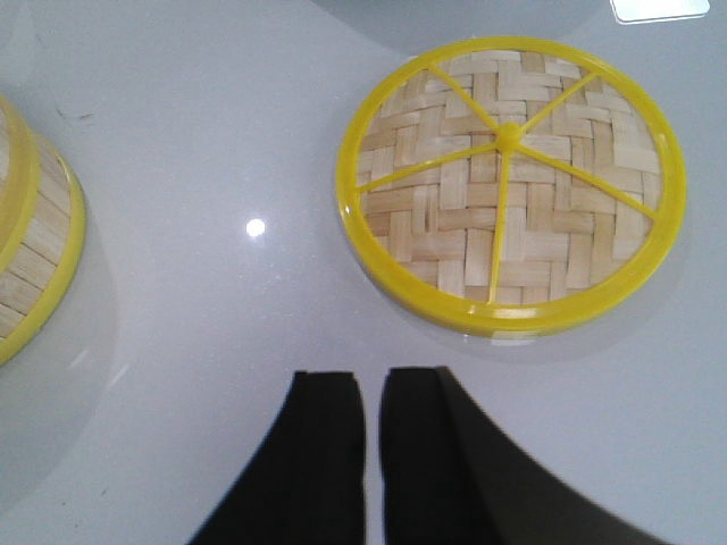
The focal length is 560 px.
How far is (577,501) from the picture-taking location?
7.1 centimetres

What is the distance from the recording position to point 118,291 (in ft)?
1.238

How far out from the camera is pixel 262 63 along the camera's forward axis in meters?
0.453

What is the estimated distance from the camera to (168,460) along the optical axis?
12.87 inches

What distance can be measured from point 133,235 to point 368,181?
0.560 feet

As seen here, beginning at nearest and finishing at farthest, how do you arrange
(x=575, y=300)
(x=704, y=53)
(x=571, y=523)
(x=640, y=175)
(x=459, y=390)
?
(x=571, y=523)
(x=459, y=390)
(x=575, y=300)
(x=640, y=175)
(x=704, y=53)

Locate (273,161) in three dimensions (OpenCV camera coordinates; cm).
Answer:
(-6.4, -7.2, 41.1)

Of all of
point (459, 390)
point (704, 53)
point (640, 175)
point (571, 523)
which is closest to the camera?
point (571, 523)

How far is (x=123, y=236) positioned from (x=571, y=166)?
0.303 metres

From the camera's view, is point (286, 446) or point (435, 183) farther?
point (435, 183)

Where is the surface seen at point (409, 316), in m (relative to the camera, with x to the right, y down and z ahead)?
(0.031, 0.035, 0.350)

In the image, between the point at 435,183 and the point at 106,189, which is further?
the point at 106,189

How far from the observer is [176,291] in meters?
0.373

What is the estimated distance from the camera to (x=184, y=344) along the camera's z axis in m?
0.356

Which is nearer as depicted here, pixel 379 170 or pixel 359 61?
pixel 379 170

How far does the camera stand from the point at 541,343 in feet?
1.097

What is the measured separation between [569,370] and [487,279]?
0.070 meters

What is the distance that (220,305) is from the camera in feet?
1.199

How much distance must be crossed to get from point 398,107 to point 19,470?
1.078 feet

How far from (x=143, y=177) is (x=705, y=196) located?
38.7 cm

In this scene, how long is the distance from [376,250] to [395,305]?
0.038 metres

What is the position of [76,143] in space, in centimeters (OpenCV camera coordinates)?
(-21.9, -9.0, 43.6)

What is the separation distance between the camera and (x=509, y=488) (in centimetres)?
7.4
